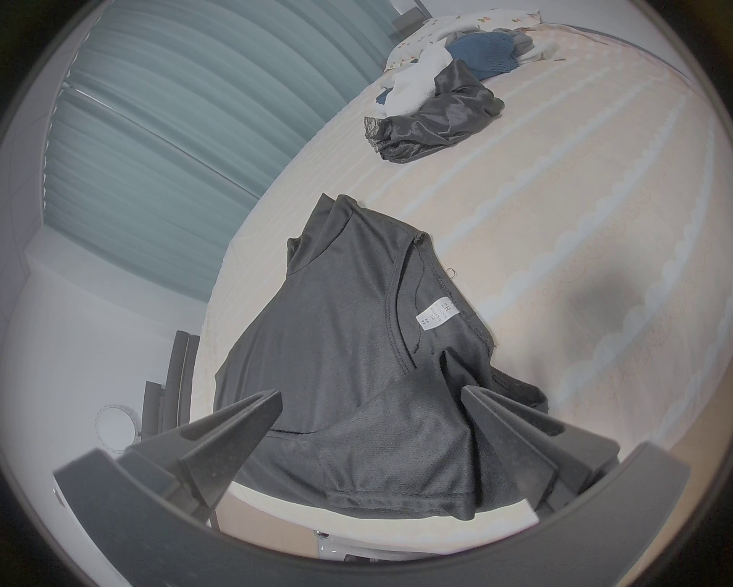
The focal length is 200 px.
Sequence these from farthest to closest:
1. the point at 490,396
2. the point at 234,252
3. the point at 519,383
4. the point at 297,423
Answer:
the point at 234,252
the point at 297,423
the point at 519,383
the point at 490,396

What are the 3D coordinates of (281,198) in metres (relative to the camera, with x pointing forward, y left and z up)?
(0.685, 0.327, 0.367)

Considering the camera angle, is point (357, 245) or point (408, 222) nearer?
point (408, 222)

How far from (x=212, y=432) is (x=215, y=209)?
187.4 cm

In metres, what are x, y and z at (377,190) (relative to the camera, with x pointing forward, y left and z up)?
(0.286, -0.018, 0.160)

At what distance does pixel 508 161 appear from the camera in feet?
0.529

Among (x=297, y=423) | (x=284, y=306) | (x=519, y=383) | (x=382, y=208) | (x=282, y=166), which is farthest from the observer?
(x=282, y=166)

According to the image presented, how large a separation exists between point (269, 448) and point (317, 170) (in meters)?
0.676

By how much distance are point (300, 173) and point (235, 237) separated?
0.876 metres

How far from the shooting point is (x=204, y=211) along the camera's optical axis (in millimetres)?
1270

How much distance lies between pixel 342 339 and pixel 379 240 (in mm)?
123

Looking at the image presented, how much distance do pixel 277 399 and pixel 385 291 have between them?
0.470 feet

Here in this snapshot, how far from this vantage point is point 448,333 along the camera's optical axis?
144 mm

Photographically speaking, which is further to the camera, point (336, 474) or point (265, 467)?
point (265, 467)

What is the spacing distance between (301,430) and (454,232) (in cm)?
28.0

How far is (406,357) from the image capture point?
0.161 metres

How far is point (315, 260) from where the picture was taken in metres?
0.311

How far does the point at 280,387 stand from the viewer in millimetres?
257

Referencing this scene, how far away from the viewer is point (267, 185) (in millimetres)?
1300

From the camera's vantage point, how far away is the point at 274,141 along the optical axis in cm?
107.6

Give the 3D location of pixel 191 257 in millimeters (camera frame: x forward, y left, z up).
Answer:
(1548, 1744, 361)

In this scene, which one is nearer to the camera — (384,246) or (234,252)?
(384,246)

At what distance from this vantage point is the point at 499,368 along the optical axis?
118 mm
